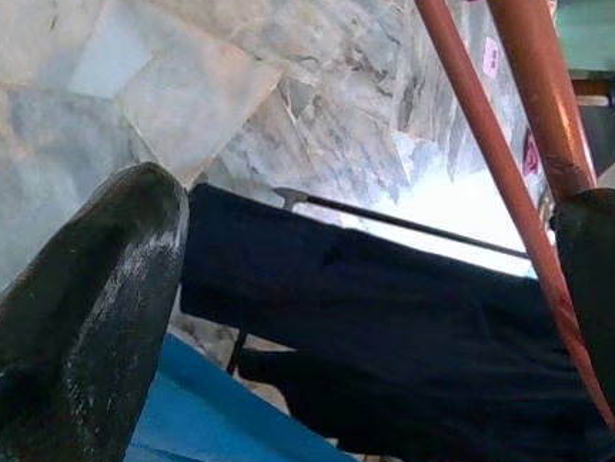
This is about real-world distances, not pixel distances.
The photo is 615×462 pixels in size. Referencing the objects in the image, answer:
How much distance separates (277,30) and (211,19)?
17.7 centimetres

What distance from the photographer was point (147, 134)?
0.928 m

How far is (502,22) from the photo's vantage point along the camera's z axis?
95mm

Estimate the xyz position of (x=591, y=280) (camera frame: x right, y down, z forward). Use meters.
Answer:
(0.044, 0.008, 0.089)

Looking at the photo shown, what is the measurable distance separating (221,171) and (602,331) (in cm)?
101.2

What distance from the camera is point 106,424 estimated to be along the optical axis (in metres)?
0.072

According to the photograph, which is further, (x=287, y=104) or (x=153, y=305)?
(x=287, y=104)

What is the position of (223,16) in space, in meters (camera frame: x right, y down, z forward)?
(-0.151, -0.383, 1.009)

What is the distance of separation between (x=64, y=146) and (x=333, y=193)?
2.208 ft

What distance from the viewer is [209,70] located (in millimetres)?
1006

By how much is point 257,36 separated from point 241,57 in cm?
5.9

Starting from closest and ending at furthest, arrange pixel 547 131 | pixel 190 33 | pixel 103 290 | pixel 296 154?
pixel 103 290 → pixel 547 131 → pixel 190 33 → pixel 296 154

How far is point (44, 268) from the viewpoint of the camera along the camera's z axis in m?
0.067

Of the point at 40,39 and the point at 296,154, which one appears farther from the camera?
the point at 296,154

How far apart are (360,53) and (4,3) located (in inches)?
32.51

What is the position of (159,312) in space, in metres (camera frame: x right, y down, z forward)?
(-0.022, 0.012, 0.088)

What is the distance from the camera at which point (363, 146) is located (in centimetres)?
143.0

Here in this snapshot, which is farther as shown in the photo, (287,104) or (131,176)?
(287,104)

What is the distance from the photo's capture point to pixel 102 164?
2.867 feet

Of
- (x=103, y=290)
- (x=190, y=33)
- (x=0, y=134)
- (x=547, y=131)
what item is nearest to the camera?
(x=103, y=290)

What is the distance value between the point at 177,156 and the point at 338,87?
0.488m

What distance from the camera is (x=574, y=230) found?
0.313 feet

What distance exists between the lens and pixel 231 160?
1.084 meters
